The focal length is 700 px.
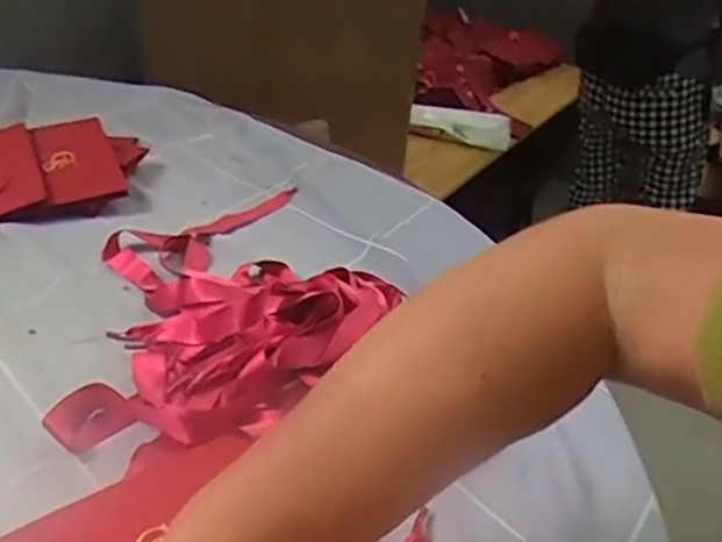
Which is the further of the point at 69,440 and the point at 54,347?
the point at 54,347

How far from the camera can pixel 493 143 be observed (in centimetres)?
205.0

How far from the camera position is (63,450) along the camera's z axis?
16.15 inches

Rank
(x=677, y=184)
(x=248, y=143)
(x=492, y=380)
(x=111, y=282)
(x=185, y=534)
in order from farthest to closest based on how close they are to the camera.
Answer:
(x=677, y=184), (x=248, y=143), (x=111, y=282), (x=492, y=380), (x=185, y=534)

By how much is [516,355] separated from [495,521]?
0.162 metres

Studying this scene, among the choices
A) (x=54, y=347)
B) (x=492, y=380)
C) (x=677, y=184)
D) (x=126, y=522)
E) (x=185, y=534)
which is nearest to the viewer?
(x=185, y=534)

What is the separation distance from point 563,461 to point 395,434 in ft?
0.723

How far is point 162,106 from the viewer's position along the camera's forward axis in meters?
1.012

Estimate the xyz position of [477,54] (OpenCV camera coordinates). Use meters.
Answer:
(0.464, -0.865, 2.771)

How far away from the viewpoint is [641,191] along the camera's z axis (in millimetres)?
2133

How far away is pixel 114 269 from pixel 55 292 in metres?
0.056

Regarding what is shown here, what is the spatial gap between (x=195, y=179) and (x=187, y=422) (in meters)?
0.425

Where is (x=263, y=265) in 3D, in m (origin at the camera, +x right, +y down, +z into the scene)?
(-0.085, -0.005, 0.611)

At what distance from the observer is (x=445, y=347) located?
0.273 m

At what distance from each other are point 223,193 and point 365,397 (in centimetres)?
52.5

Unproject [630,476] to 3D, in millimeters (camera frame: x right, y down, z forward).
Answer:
(172, 131, 441)

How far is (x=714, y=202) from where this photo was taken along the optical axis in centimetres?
241.6

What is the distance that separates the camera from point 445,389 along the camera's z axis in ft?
0.877

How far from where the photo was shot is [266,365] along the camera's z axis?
0.431m

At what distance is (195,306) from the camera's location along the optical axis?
1.682 ft

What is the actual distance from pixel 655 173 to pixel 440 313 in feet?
6.687

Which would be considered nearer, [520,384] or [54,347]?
[520,384]
